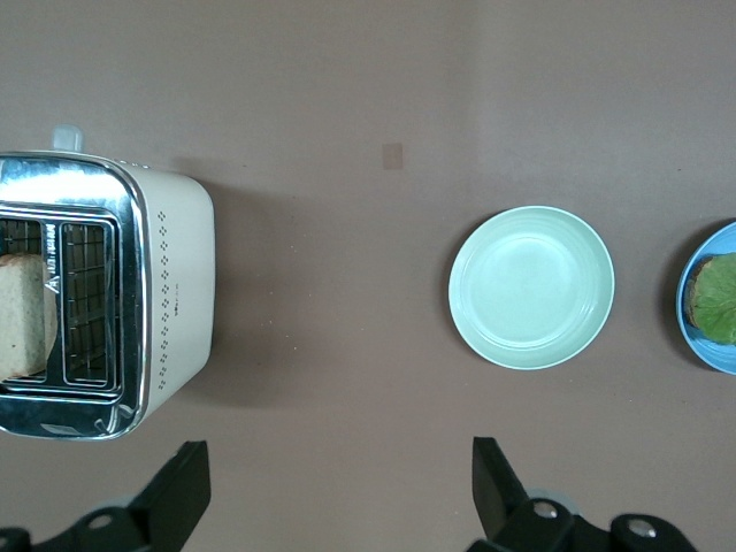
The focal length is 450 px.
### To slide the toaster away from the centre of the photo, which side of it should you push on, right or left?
right

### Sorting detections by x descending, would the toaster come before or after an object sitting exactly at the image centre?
after

